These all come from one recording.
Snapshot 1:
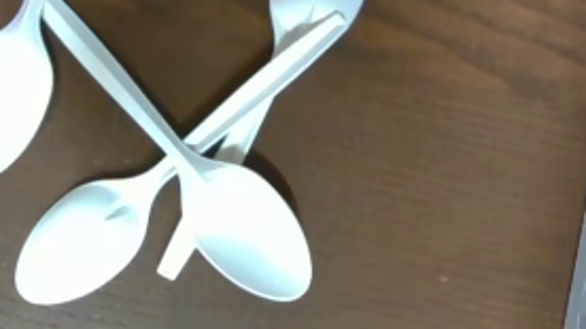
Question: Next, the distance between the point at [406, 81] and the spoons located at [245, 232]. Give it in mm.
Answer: 96 mm.

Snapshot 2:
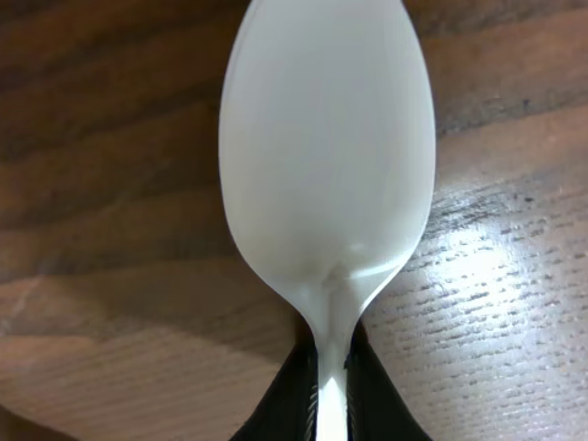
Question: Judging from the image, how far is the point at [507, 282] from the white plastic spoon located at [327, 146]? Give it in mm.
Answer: 50 mm.

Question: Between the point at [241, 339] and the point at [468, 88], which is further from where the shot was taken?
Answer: The point at [241, 339].

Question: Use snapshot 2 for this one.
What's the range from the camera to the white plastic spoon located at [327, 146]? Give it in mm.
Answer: 67 mm.

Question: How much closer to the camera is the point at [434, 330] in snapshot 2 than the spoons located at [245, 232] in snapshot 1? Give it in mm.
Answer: 176 mm.

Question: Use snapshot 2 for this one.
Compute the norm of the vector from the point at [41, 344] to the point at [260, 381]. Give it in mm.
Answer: 53 mm.

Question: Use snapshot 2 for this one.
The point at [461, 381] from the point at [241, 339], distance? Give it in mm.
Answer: 56 mm.

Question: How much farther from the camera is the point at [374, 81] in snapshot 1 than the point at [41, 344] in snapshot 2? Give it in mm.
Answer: 200 mm.

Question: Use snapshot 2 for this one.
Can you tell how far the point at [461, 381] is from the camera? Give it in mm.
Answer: 98 mm.

